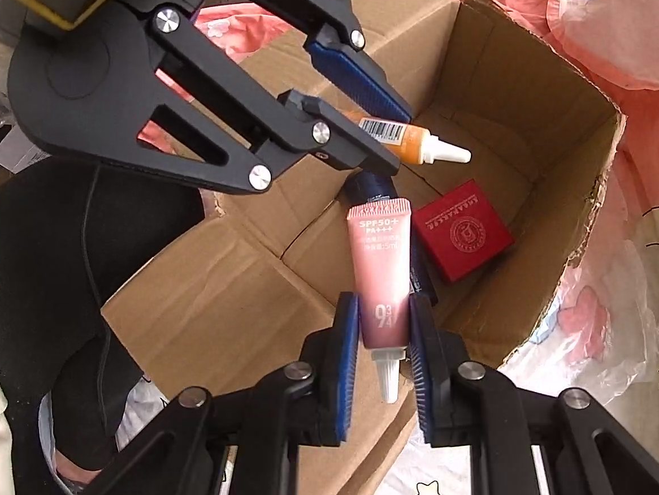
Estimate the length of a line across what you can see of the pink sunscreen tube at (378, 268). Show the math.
Actual size: about 6.5 cm
Edge pixels: (378, 201), (378, 378)
Size in the image = 378 - 201 = 177 px
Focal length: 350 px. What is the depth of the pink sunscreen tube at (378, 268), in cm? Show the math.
Distance = focal length * actual size / size in the image = 350 * 6.5 / 177 = 12.9 cm
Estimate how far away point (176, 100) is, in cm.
7.5
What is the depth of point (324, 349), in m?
0.091
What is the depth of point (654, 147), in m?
0.292
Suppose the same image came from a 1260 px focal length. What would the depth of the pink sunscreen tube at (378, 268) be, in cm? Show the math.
Distance = focal length * actual size / size in the image = 1260 * 6.5 / 177 = 46.3 cm
